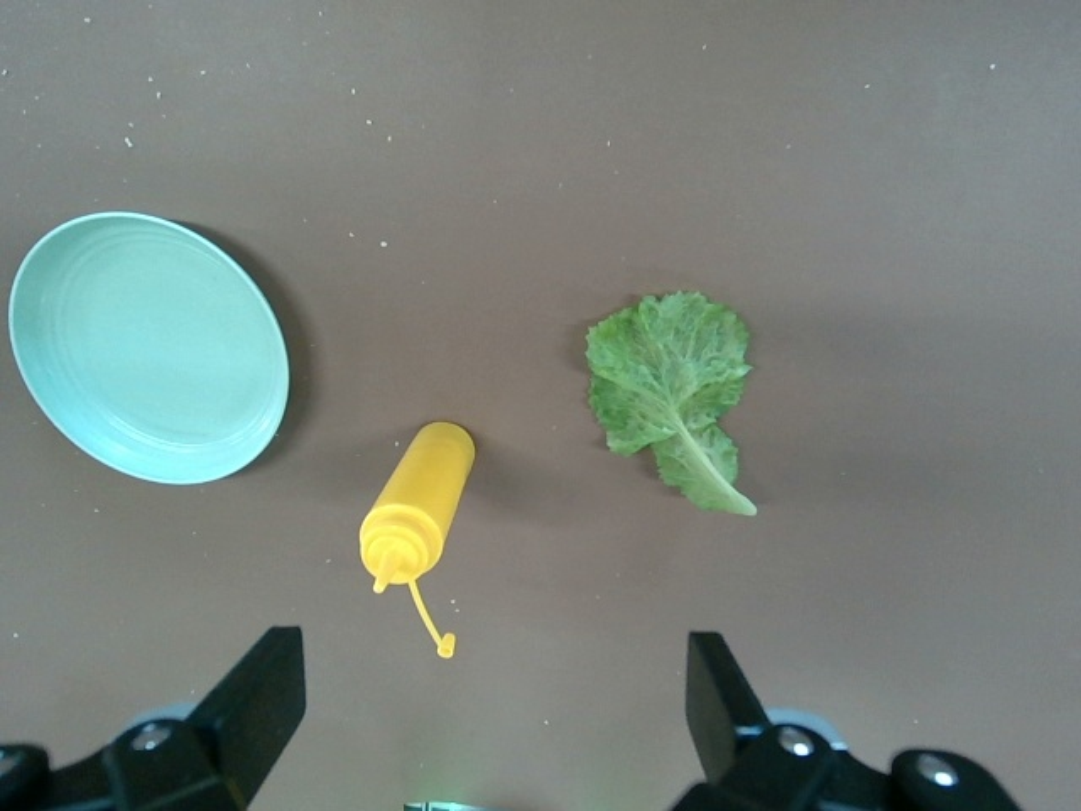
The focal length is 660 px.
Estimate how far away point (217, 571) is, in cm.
55.1
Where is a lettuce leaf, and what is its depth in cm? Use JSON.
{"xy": [669, 367], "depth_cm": 44.7}
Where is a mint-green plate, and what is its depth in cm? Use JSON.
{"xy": [147, 345], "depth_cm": 47.7}
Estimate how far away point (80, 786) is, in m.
0.100
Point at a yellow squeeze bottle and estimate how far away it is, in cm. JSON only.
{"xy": [407, 524], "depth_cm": 35.8}
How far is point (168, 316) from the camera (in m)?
0.468
